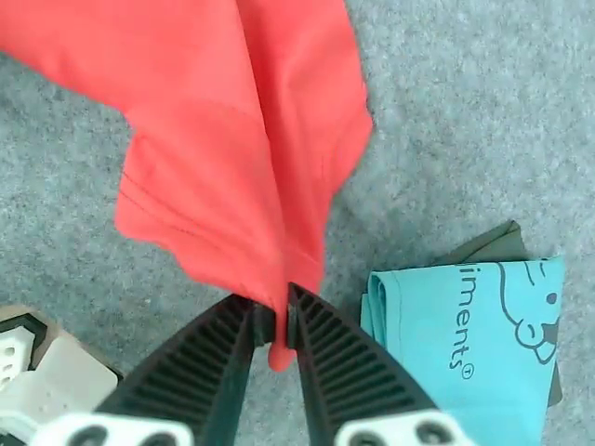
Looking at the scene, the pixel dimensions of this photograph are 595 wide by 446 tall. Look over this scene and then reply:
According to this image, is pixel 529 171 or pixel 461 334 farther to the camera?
pixel 529 171

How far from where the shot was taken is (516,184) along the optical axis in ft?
1.076

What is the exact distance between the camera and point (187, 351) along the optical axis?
0.324 ft

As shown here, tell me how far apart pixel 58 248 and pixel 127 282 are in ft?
0.138

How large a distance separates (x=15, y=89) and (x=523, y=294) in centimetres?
34.4

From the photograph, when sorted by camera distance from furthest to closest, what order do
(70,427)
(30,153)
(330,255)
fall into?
(330,255) > (30,153) > (70,427)

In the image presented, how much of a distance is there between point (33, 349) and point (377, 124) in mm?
251

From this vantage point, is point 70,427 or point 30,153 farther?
point 30,153

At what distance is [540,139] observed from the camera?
0.328 meters

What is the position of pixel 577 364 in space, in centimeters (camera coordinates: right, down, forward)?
(24.9, 12.9, 38.4)

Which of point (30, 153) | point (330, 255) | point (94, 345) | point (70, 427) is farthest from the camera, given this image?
point (330, 255)

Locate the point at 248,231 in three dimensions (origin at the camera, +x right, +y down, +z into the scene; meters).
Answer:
(-0.019, 0.003, 0.137)

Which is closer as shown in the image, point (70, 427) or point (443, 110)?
point (70, 427)

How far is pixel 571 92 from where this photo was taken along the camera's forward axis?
1.079 feet

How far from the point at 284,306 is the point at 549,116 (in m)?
0.297

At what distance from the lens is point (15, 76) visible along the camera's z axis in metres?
0.217

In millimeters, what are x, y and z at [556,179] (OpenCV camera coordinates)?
(202, -36, 340)

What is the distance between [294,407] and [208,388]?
0.764 feet

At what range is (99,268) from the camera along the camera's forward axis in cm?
24.6

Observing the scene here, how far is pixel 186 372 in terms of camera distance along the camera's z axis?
0.092 metres

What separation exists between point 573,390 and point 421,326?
0.746 ft

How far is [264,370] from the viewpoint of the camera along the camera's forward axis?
11.38 inches

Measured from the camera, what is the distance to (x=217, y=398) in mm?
87
